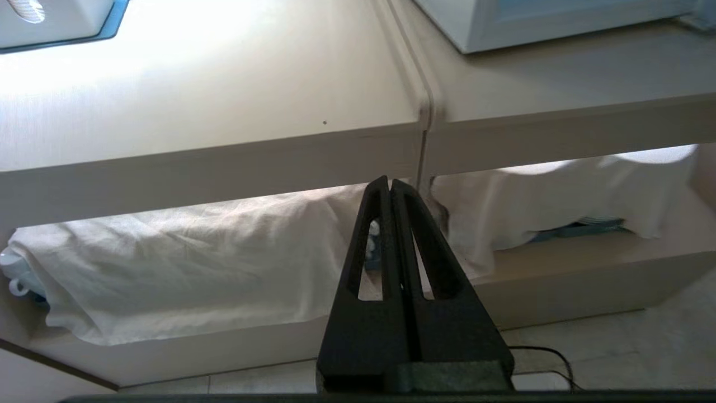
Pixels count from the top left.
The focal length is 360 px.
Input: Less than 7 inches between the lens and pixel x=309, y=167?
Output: nope
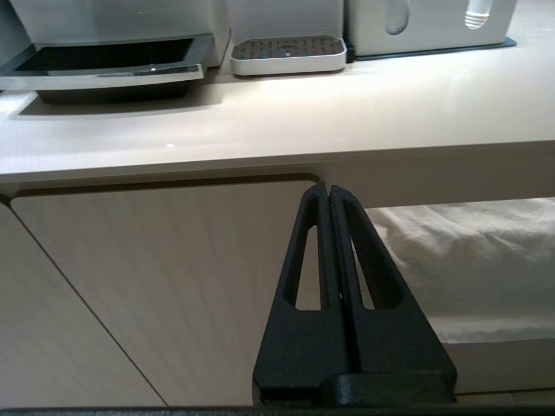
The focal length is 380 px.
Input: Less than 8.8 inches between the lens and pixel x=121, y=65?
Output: nope
